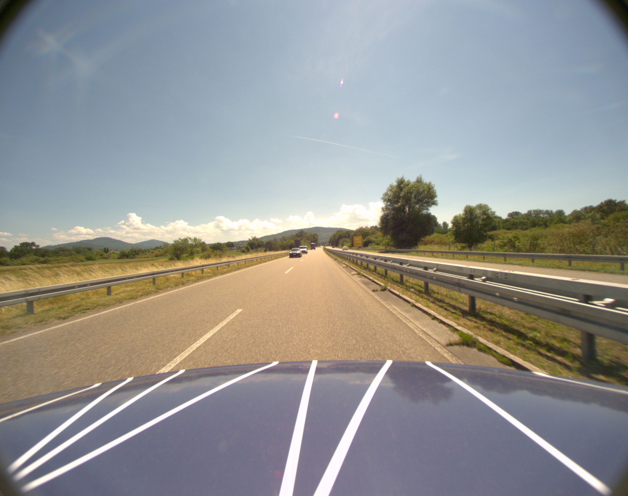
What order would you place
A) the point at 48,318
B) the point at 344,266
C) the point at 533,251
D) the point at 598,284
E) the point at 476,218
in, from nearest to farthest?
the point at 48,318 < the point at 598,284 < the point at 344,266 < the point at 533,251 < the point at 476,218

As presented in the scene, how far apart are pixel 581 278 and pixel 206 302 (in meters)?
15.4

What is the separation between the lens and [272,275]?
44.0 feet

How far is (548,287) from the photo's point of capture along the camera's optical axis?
800cm

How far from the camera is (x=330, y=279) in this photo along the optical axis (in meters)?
11.5

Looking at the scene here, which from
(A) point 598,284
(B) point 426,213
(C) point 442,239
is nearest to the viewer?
(A) point 598,284

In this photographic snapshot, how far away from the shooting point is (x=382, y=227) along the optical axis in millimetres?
48013

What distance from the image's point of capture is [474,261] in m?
18.2

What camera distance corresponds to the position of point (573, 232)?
1897 cm

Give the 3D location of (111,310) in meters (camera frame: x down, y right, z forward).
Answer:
(1.77, -5.99, 6.50)

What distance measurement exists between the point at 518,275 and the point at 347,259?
15.2m

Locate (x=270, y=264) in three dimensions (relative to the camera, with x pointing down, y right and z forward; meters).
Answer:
(1.44, -4.68, 23.28)

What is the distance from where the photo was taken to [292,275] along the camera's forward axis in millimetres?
13331

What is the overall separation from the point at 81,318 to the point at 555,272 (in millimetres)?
19432

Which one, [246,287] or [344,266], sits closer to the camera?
[246,287]

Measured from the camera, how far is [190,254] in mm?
50565

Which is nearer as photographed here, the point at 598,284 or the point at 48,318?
the point at 48,318

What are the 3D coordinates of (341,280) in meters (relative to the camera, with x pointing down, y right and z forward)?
(1.50, 1.28, 10.92)

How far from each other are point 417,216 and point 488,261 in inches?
962

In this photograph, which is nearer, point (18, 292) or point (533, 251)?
point (18, 292)

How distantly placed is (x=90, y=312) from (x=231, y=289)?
4195 mm

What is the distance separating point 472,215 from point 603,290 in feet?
167

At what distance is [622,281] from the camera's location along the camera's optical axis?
8650 mm
